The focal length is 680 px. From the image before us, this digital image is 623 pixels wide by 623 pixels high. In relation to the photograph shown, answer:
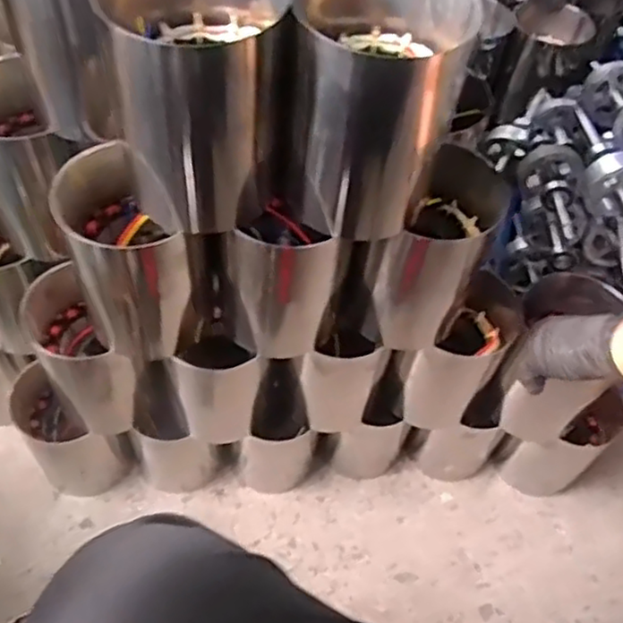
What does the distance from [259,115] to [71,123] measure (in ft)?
0.617

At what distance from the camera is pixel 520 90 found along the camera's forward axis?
107.6 centimetres

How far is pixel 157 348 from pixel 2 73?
0.299 meters

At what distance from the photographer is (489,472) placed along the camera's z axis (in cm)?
93.8

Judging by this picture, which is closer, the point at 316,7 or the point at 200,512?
the point at 316,7

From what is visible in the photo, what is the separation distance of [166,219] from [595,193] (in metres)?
0.512

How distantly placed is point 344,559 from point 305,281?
42.3 centimetres

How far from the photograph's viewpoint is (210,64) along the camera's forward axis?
1.423 feet

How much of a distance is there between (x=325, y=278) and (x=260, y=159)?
134 mm

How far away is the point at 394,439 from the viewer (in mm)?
879

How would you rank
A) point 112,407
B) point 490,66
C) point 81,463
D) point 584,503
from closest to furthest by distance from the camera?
point 112,407, point 81,463, point 584,503, point 490,66

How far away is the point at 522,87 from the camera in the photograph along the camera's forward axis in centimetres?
107.1

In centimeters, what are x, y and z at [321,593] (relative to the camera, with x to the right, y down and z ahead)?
(1.2, 33.5, 81.0)

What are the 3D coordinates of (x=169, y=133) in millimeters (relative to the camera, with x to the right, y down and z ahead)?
(-100, -125, 475)

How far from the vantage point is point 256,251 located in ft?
1.844

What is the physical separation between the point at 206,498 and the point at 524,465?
0.426 meters

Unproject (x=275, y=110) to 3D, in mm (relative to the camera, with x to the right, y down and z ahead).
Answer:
(-26, -141, 476)

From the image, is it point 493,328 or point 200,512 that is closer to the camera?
point 493,328

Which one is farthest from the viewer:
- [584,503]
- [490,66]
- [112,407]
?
[490,66]

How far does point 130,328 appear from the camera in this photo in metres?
0.624

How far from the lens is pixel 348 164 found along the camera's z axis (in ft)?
1.651

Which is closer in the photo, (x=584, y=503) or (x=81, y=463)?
(x=81, y=463)

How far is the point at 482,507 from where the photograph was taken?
0.905 meters
